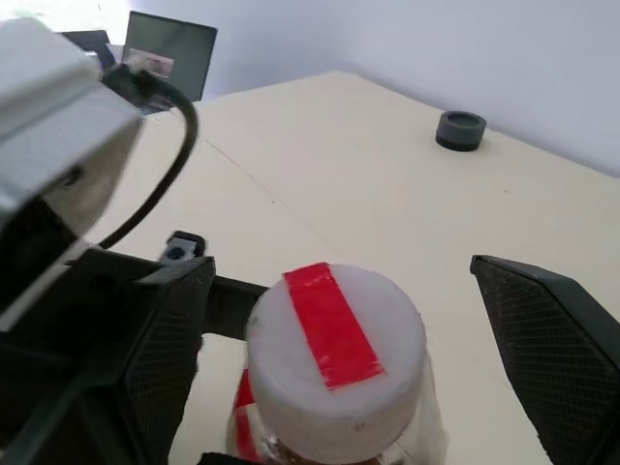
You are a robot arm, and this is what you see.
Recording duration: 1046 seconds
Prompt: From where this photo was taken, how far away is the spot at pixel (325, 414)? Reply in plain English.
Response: Maybe 6.4 cm.

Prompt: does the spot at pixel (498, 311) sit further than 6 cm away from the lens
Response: yes

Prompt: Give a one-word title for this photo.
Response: Gripper

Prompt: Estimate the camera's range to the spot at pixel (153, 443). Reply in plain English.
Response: Its depth is about 6.5 cm.

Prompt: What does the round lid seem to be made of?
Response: It seems to be made of white plastic.

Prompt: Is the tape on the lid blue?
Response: No, it's red.

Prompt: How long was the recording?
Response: 1046 seconds

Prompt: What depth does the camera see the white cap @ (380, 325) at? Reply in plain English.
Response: The white cap @ (380, 325) sits about 7.6 cm away.

